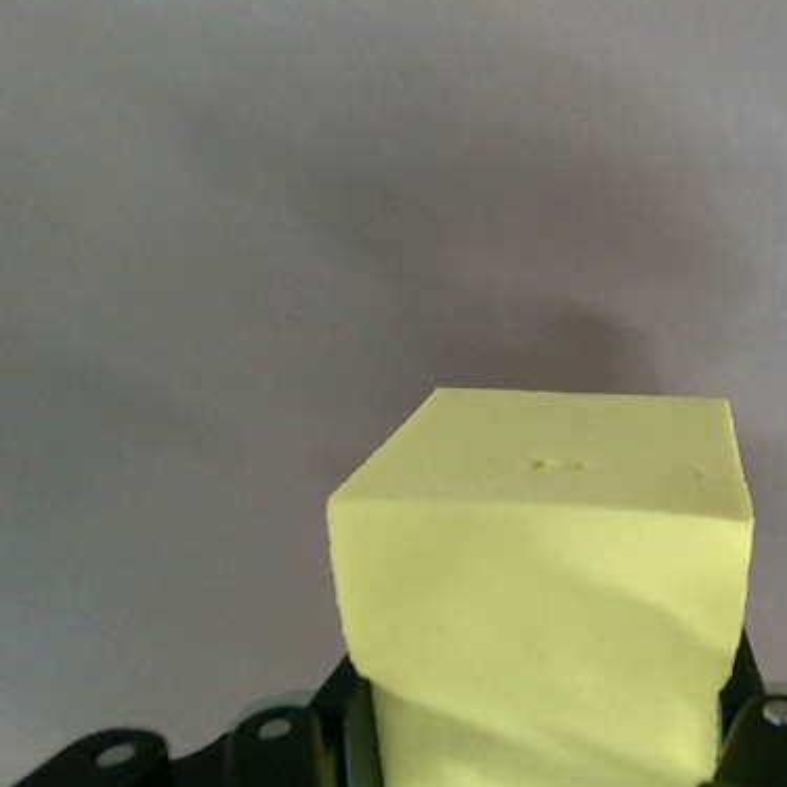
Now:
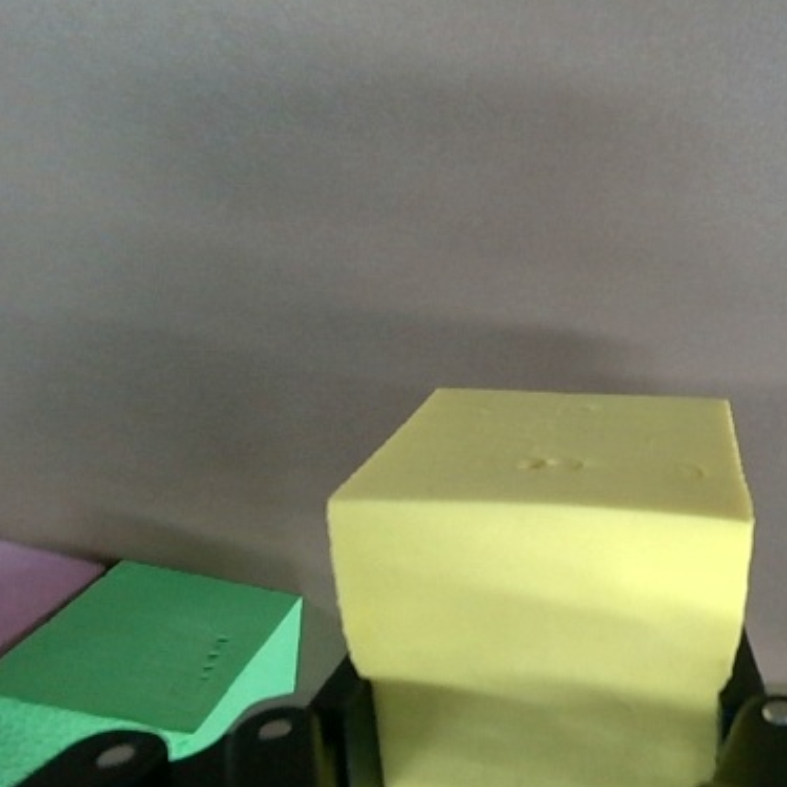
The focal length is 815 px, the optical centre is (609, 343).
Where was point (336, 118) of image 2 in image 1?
out of view
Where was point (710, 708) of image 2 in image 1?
moved
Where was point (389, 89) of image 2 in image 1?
out of view
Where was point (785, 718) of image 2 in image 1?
on the gripper
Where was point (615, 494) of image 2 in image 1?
moved
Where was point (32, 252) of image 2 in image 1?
out of view
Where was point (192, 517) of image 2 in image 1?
out of view
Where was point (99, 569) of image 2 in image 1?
out of view
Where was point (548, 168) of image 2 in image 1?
out of view
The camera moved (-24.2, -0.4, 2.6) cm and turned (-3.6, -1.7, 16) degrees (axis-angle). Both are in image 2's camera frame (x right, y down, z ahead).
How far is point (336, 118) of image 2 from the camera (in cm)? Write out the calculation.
Match in image 1: out of view, so can't triangulate
Depth ≈ 21.7 cm
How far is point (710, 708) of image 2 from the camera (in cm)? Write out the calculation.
Match in image 1: it moved, so can't triangulate
Depth ≈ 12.2 cm
